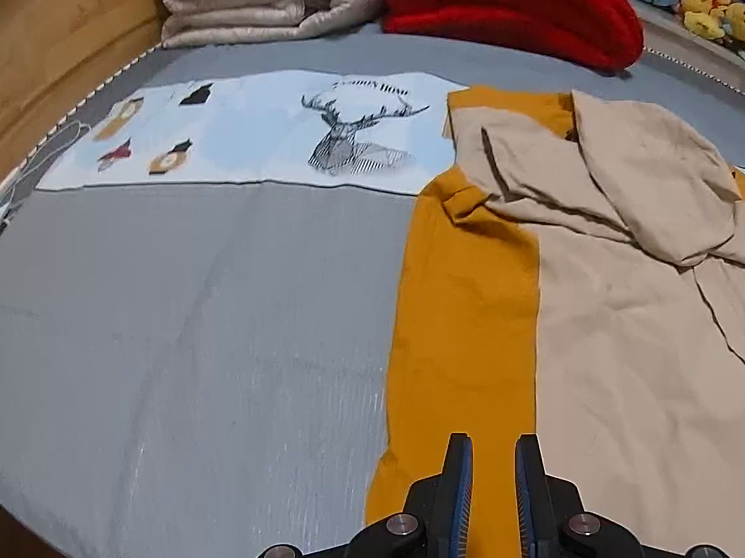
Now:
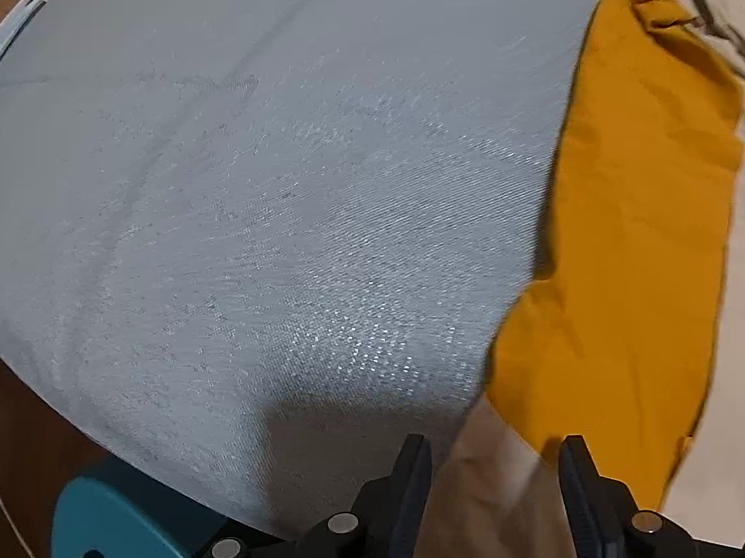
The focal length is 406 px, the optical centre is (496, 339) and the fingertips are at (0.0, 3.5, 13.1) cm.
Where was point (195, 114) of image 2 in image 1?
[163, 370]
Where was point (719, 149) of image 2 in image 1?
[516, 307]
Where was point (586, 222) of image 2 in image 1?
[409, 406]
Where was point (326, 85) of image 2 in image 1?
[241, 343]
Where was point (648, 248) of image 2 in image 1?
[461, 408]
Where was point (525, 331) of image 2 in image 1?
[381, 485]
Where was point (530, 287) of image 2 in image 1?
[381, 457]
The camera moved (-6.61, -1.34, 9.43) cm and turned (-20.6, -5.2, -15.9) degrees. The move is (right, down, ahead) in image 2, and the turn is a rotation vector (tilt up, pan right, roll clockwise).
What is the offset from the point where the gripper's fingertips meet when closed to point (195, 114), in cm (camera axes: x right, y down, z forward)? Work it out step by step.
Match in image 1: (163, 370)
Lens distortion: too large to triangulate
Depth by eye ≈ 14.1 cm
Right of the camera ≈ -15.6 cm
Down from the camera ≈ -11.7 cm
Offset = (right, down, depth) - fingertips = (-15.6, -11.7, 14.1) - (0.0, 3.5, 13.1) = (-15.6, -15.2, 1.0) cm
If I closed now, would that point be between the fingertips? no
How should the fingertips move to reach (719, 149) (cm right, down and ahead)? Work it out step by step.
Match in image 1: (516, 307)
Lens distortion: too large to triangulate
Depth by eye ≈ 19.6 cm
Right of the camera ≈ 13.3 cm
Down from the camera ≈ -11.4 cm
Offset = (right, down, depth) - fingertips = (13.3, -11.4, 19.6) - (0.0, 3.5, 13.1) = (13.3, -14.9, 6.5) cm
If I closed now, would that point be between the fingertips? no
